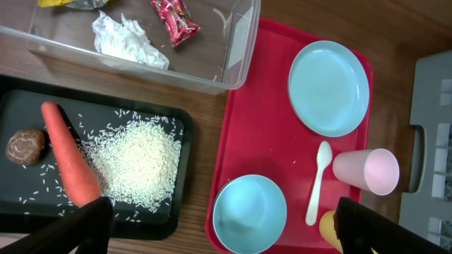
To place the red wrapper at 171,10 at the black tray at 24,94, which direction across the image would it travel, left or right?

left

Going by the image alone, is the white spoon at 325,152 on the right or the left of the carrot at 80,183?

right

Depth relative to the camera, the white spoon at 325,152 vs the carrot at 80,183: closer or farther?

farther

On the screen, to get to the red wrapper at 171,10, which vertical direction does the white spoon at 325,152 need to take?

up

Moving the carrot at 80,183 toward the black tray at 24,94: up or down, as seen in the picture?

up

